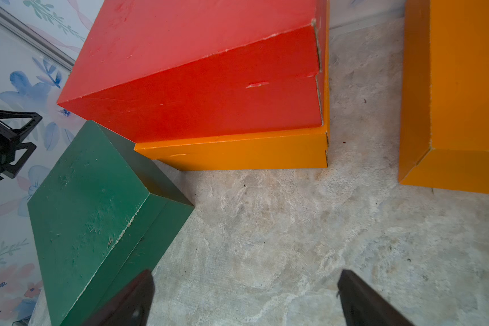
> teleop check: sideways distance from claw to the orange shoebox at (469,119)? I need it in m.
0.191 metres right or so.
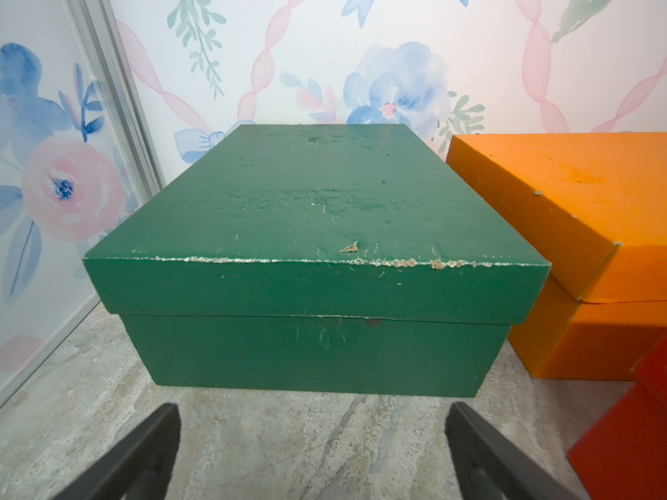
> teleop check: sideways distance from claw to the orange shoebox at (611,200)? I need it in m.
0.201 metres right or so.
